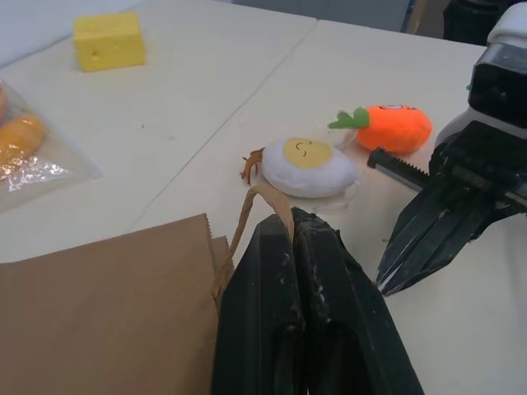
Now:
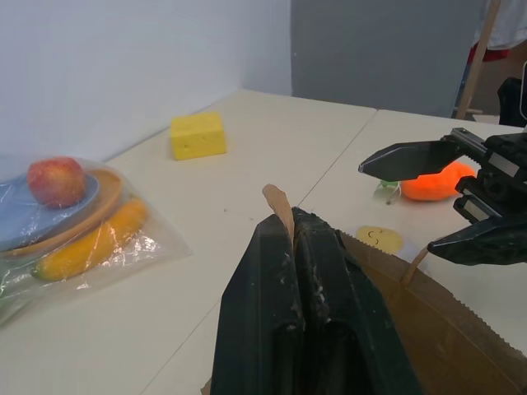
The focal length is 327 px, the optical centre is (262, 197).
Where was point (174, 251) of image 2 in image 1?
[78, 173]
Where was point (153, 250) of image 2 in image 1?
[52, 173]
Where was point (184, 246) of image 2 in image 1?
[91, 168]
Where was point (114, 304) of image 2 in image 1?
[2, 235]
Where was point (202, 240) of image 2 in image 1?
[114, 161]
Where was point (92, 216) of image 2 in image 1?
out of view
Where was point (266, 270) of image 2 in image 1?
on the gripper
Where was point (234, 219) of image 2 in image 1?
[151, 137]
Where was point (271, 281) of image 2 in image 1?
on the gripper
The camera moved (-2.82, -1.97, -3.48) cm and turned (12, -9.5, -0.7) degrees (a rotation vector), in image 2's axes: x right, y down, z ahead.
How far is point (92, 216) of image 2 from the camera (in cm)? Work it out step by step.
Same point in image 1: out of view, so can't triangulate
Depth by eye ≈ 40.7 cm
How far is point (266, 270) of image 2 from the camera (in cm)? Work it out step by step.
Same point in image 1: it moves with the camera, so can't triangulate
Depth by eye ≈ 6.5 cm
